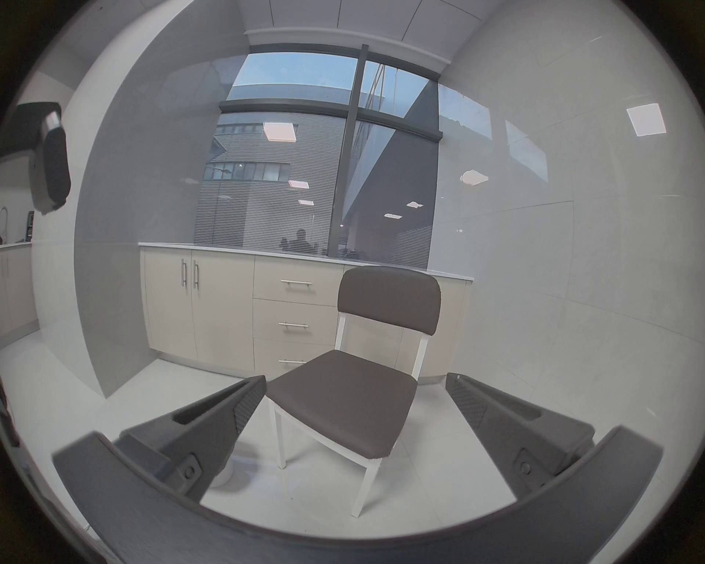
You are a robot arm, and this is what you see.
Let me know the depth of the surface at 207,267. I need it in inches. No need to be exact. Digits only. 33
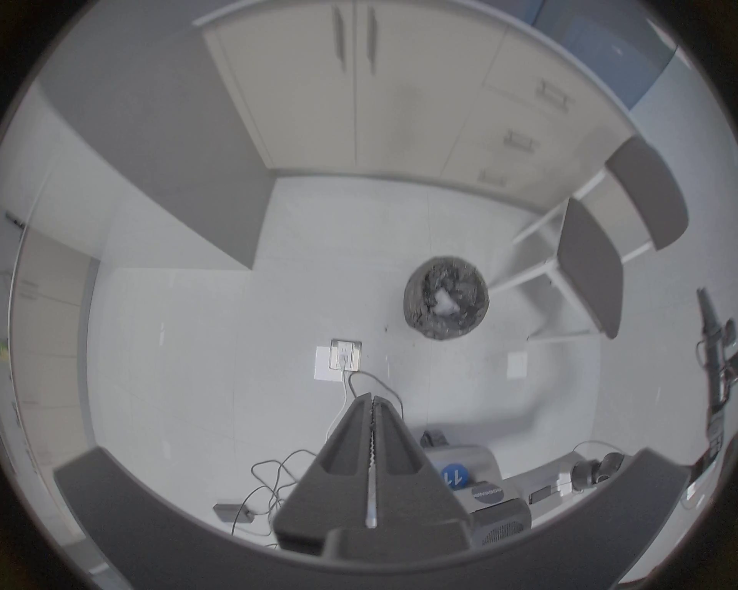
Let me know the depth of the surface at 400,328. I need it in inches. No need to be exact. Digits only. 30
